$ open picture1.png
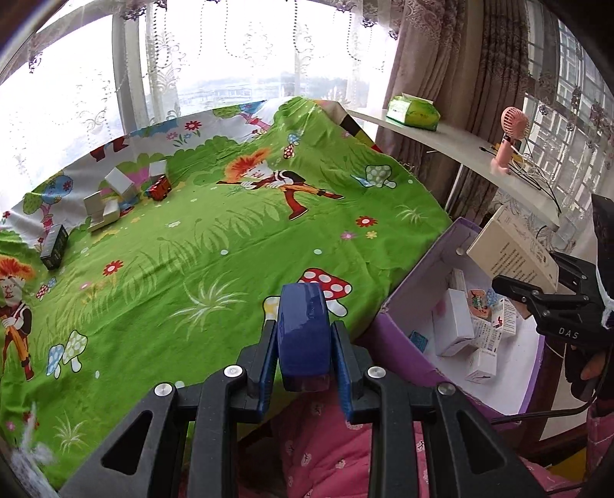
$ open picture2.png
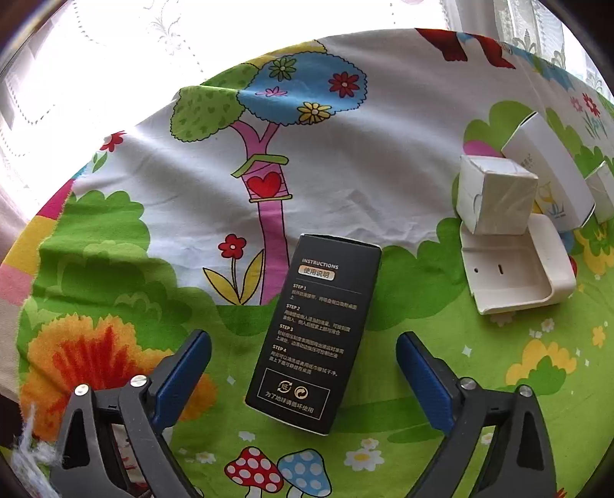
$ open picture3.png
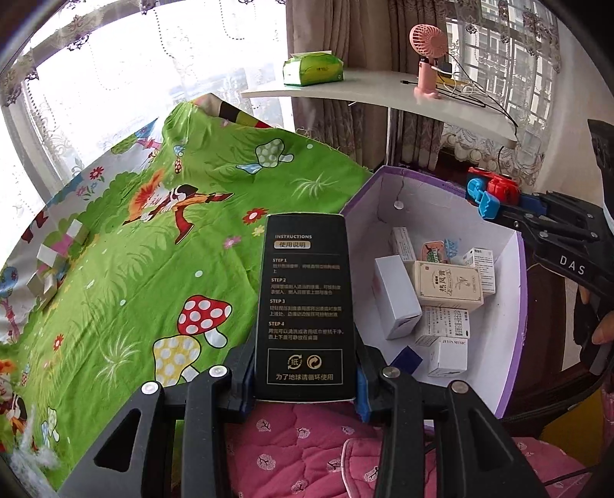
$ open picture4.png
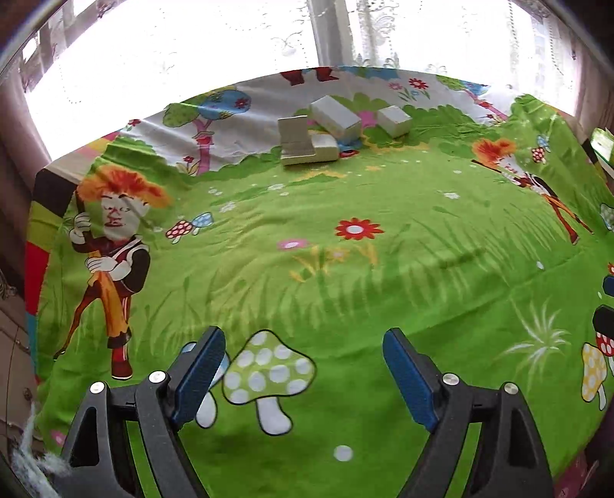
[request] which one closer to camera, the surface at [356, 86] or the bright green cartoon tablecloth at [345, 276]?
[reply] the bright green cartoon tablecloth at [345, 276]
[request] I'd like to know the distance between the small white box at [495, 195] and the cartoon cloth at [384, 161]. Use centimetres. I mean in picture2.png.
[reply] 7.6 cm
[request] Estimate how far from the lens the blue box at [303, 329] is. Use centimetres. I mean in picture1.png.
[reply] 9.8 cm
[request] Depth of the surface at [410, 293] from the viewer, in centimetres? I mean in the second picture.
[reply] 13.0 cm
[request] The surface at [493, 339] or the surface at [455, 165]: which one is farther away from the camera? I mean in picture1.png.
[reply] the surface at [455, 165]
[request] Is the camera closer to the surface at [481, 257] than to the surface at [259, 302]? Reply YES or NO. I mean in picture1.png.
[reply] YES
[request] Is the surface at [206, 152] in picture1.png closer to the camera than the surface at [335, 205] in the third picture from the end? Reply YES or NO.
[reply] NO
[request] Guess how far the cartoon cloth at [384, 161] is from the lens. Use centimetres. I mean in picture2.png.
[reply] 14.0 cm
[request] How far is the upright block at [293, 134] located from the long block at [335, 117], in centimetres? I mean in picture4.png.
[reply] 7.1 cm
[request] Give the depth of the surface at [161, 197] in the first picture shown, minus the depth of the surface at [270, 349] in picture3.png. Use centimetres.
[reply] 32.0 cm
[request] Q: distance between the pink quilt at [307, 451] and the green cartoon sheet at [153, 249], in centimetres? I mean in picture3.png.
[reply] 32.6 cm
